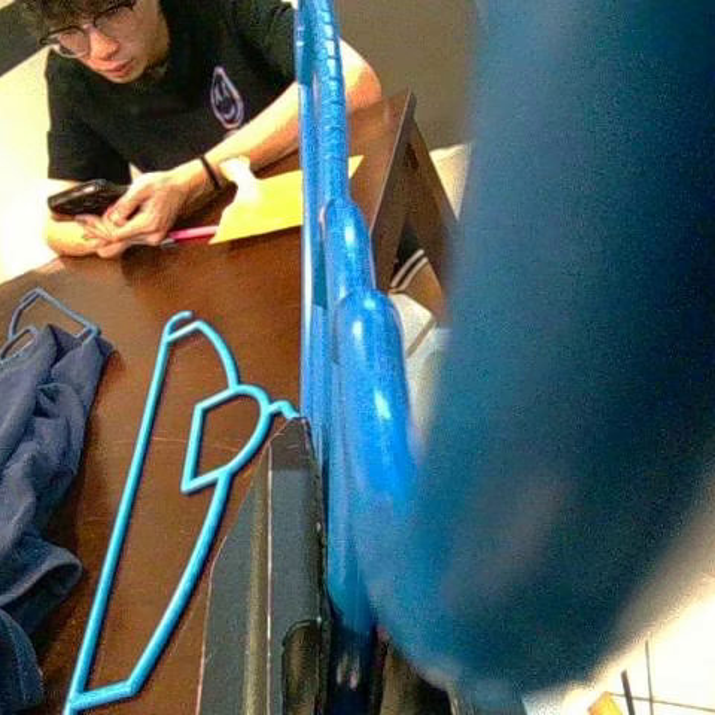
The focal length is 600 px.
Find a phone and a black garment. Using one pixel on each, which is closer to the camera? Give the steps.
Phone: pixel (97, 194), depth ≈ 66.4 cm
Black garment: pixel (233, 45), depth ≈ 83.0 cm
Depths: 66.4 < 83.0
Answer: phone
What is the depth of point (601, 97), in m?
0.047
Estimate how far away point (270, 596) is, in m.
0.064
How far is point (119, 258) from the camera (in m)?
0.819
